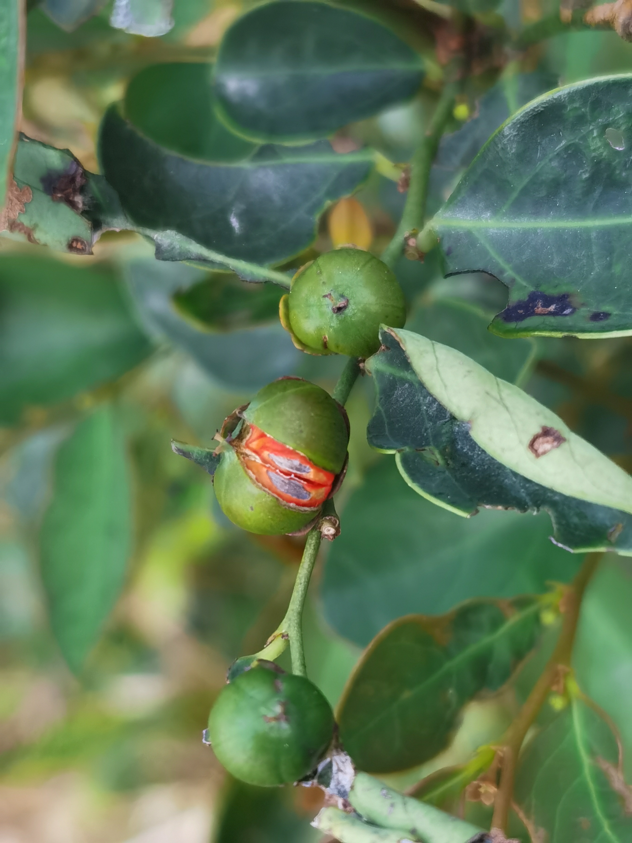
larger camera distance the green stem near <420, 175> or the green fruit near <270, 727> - The green stem
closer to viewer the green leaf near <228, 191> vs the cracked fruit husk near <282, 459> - The cracked fruit husk
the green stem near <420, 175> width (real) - 0.2 cm
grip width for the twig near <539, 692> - 0.2 cm
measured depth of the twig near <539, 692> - 12.8 cm
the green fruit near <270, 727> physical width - 1.0 cm
